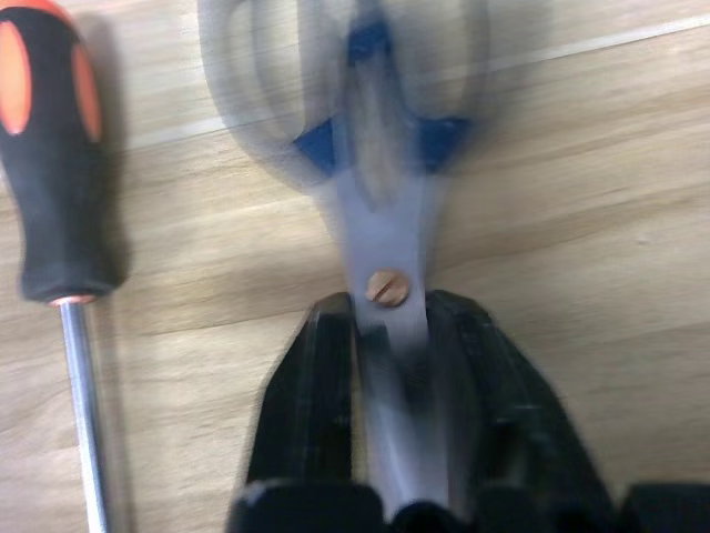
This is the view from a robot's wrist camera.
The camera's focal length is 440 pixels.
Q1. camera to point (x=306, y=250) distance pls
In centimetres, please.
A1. 12.2

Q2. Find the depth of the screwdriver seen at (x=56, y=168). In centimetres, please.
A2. 11.4

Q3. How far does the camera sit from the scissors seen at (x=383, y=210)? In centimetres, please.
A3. 10.7

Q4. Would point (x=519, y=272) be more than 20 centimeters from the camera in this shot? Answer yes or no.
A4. no

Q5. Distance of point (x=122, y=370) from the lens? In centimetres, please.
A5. 12.0

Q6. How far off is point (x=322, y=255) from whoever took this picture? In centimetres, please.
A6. 12.1

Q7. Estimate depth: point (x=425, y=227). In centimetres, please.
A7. 10.9

